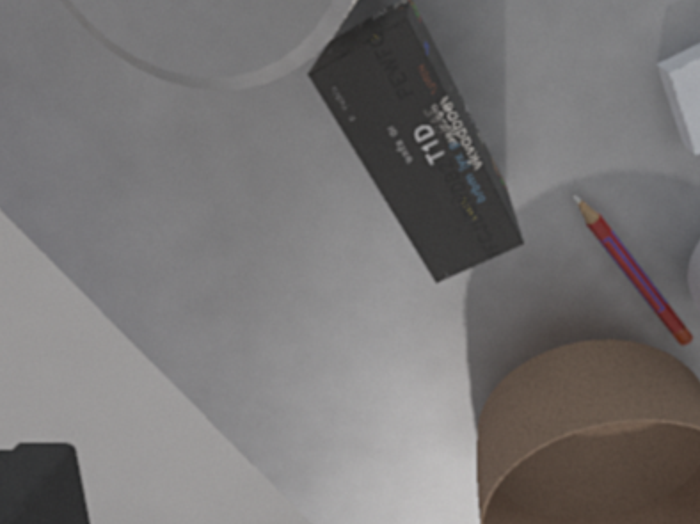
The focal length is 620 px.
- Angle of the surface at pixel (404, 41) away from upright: 89 deg
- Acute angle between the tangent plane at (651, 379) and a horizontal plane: 88 deg
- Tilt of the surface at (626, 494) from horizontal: 0 deg
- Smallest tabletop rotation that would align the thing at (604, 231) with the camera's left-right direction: 47 deg
